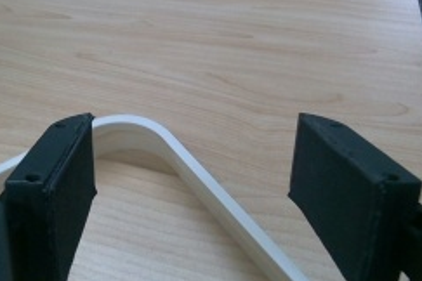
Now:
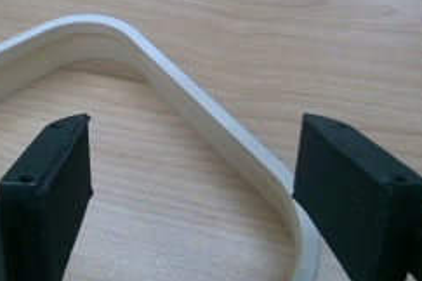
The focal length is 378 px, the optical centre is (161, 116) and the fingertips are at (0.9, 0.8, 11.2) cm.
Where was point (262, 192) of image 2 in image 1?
out of view
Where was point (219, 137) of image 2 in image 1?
[237, 232]
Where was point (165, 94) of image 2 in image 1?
[192, 187]
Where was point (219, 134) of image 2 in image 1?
[236, 228]
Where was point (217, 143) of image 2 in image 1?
[239, 238]
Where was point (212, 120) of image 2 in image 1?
[228, 213]
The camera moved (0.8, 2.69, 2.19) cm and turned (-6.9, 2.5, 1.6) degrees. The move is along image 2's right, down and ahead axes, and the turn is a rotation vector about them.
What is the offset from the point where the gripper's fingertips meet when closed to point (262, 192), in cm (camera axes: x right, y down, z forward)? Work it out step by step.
Match in image 1: out of view, so can't triangulate
Estimated depth ≈ 16.4 cm
Right of the camera = (x - centre x) × depth / focal length = (262 - 161) × 16.4 / 378 = 4.4 cm
Down from the camera = (y - centre y) × depth / focal length = (192 - 116) × 16.4 / 378 = 3.3 cm
Offset = (right, down, depth) - fingertips = (4.4, 3.3, 16.4) - (0.9, 0.8, 11.2) = (3.5, 2.5, 5.2) cm
Would the fingertips close on that exact spot? no
